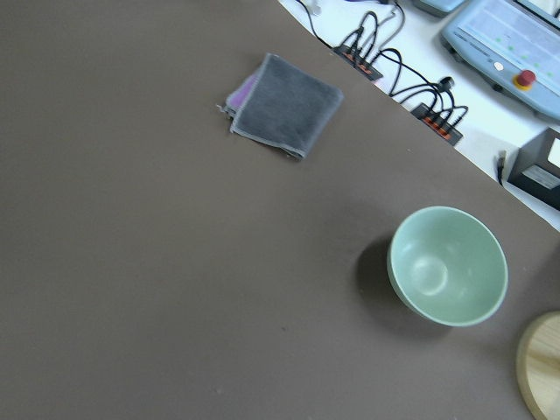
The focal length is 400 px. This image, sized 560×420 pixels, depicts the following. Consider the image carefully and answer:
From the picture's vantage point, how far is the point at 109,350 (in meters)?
0.421

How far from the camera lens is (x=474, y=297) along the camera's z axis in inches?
17.74

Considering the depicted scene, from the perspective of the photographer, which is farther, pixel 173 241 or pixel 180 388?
pixel 173 241

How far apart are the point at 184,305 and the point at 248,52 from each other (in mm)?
359

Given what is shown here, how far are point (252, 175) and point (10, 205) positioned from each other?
0.281 meters

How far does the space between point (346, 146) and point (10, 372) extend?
18.01 inches

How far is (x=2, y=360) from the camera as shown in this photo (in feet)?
1.334

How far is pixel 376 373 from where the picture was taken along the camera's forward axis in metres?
0.445

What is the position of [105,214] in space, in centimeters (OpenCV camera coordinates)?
(-20.5, 0.7, 47.2)

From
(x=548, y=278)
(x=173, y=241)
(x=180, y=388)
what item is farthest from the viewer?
(x=548, y=278)

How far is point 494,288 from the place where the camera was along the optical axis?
1.460 feet

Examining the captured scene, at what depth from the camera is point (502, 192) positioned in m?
0.541

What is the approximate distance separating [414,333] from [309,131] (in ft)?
0.915

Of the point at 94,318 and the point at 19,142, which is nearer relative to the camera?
the point at 94,318

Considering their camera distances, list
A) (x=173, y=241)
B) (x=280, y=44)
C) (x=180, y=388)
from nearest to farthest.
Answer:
1. (x=180, y=388)
2. (x=173, y=241)
3. (x=280, y=44)

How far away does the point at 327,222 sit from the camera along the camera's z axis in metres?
0.500

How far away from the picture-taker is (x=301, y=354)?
1.451ft

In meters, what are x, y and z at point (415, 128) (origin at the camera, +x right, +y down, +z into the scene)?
(0.187, -0.112, 0.564)

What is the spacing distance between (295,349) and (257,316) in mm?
55

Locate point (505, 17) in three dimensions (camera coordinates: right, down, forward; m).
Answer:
(0.427, -0.364, 0.767)

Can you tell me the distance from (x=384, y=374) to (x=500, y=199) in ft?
0.913

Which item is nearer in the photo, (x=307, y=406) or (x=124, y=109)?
(x=307, y=406)

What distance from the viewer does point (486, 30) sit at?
2.461 feet
